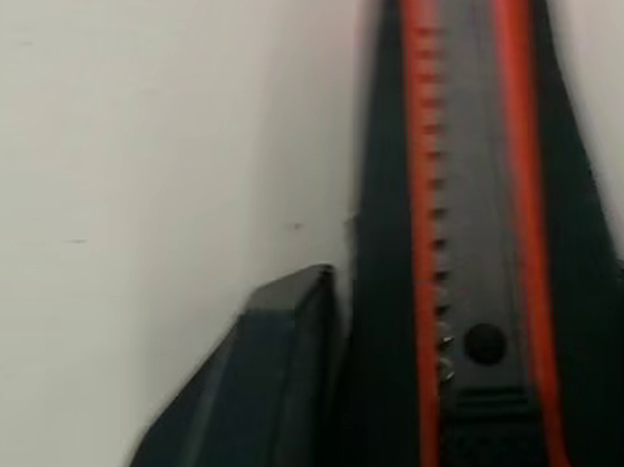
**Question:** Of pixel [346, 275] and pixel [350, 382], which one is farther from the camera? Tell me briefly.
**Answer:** Pixel [346, 275].

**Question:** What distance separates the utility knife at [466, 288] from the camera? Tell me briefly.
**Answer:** Maybe 8.5 cm.

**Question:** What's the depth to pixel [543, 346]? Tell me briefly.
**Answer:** The camera is 7.9 cm from pixel [543, 346].

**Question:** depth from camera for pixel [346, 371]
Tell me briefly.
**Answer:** Pixel [346, 371] sits about 8.3 cm away.

